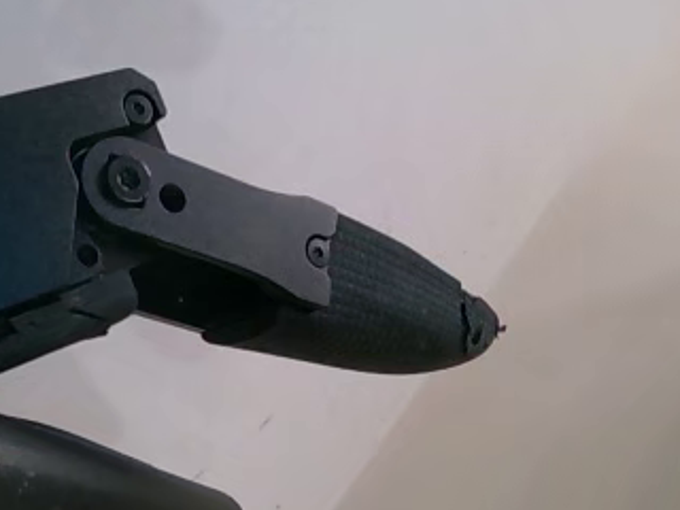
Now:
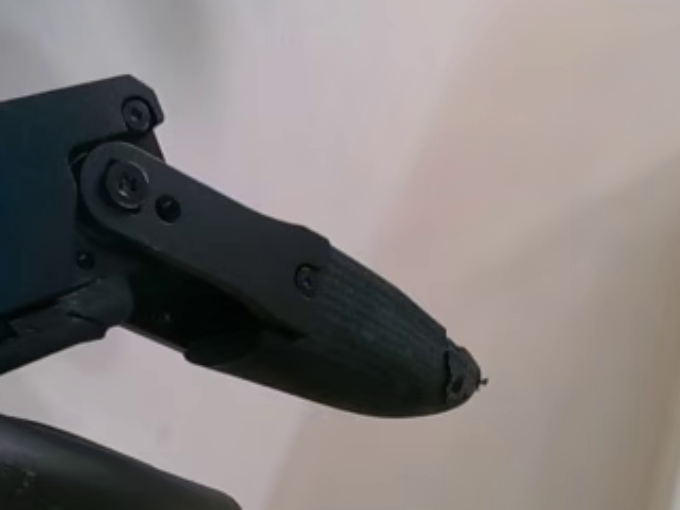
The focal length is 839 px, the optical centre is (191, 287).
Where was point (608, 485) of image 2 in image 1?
out of view
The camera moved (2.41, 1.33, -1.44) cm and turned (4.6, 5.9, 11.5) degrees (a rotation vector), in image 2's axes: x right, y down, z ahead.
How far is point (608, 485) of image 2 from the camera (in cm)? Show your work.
Same point in image 1: out of view, so can't triangulate
Depth by eye ≈ 63.7 cm
